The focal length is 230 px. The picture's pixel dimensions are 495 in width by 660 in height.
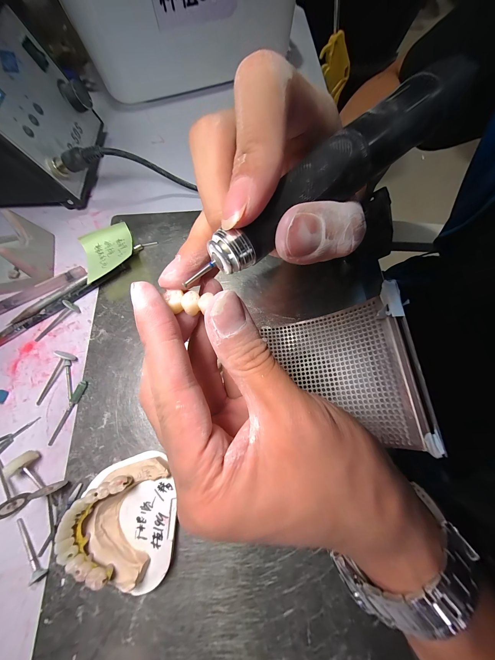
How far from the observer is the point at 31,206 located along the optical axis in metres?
0.27

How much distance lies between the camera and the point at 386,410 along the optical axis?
0.15 m

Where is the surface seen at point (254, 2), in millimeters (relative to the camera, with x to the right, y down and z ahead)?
(8, -409, 285)

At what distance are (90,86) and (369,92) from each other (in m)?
0.41

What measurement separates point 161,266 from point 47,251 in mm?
122

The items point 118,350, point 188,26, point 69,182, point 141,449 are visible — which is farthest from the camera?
point 188,26

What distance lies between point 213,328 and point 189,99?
1.401 feet

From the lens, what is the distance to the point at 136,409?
193 mm

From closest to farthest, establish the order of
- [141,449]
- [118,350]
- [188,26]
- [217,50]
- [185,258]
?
[185,258] < [141,449] < [118,350] < [188,26] < [217,50]

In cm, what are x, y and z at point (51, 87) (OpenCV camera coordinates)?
(-21.0, -26.0, 24.5)

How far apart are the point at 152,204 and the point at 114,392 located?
0.704ft

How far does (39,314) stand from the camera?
22.0 cm

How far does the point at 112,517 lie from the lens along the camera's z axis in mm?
160

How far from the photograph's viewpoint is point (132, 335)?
216 millimetres

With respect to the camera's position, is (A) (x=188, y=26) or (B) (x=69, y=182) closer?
(B) (x=69, y=182)

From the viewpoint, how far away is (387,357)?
152 millimetres

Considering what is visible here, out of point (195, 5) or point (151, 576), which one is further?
point (195, 5)

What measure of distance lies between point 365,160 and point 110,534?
25.7cm

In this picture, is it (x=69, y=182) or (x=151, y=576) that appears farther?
(x=69, y=182)

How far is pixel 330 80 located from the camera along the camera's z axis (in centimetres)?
40.9

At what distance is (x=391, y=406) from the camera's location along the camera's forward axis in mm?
145

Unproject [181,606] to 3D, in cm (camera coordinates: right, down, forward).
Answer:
(-4.4, 18.5, 15.2)
